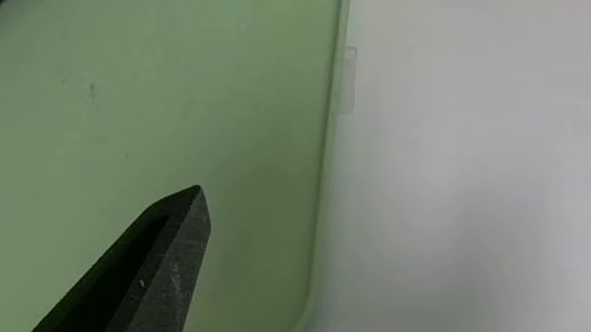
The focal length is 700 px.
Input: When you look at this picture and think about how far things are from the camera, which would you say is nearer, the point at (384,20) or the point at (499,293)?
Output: Going with the point at (499,293).
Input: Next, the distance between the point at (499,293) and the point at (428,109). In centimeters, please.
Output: Around 8.2 cm.
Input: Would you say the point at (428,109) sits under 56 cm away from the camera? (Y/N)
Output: Y.
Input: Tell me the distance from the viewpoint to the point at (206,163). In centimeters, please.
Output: Roughly 30.1 cm.
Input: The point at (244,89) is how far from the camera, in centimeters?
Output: 30.9 cm or so.
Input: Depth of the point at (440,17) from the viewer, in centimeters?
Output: Its depth is about 30.4 cm.
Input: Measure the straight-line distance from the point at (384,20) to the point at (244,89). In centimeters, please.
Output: Looks like 6.7 cm.
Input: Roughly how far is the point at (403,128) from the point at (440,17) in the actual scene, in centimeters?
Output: ~5.3 cm
